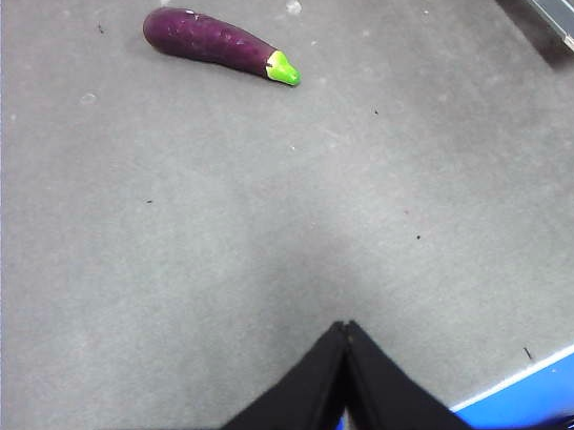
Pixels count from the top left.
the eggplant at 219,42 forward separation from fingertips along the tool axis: 38 centimeters
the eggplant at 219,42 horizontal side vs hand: left
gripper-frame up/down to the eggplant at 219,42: up 9 centimeters
